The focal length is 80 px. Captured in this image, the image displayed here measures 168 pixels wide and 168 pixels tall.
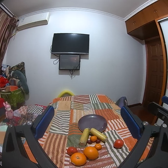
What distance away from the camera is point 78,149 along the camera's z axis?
276 mm

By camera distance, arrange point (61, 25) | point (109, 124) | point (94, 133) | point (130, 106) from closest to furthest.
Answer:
point (94, 133) → point (109, 124) → point (61, 25) → point (130, 106)

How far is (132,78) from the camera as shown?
180.5 centimetres

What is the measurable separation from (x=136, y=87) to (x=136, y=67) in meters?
0.567

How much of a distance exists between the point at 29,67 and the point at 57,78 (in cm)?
69.8

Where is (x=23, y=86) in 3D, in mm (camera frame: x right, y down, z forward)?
(-1233, 58, 1280)

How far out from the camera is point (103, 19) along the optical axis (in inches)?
56.43

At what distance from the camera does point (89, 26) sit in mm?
1431

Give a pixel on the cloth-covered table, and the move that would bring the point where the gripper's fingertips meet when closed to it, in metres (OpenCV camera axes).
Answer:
(82, 103), offset (-0.026, 0.164, 0.663)

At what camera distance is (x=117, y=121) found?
49.2 centimetres

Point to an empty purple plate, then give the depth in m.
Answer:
[92, 122], 0.502 m

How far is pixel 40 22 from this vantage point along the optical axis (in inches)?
46.12

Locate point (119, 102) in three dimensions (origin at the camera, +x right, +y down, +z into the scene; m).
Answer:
(0.773, 0.413, 1.607)

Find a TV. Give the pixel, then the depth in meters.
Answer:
(70, 43), 1.368 meters

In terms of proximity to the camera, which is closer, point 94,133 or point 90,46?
point 94,133

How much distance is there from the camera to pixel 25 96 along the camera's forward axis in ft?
4.683

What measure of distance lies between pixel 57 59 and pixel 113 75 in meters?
1.225

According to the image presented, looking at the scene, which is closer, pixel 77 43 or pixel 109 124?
pixel 109 124

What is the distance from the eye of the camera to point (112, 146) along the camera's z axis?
0.279 meters

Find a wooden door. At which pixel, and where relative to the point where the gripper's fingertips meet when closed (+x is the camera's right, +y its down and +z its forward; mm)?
(154, 72), offset (1854, -343, 1339)

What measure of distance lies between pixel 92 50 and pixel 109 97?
1110 millimetres
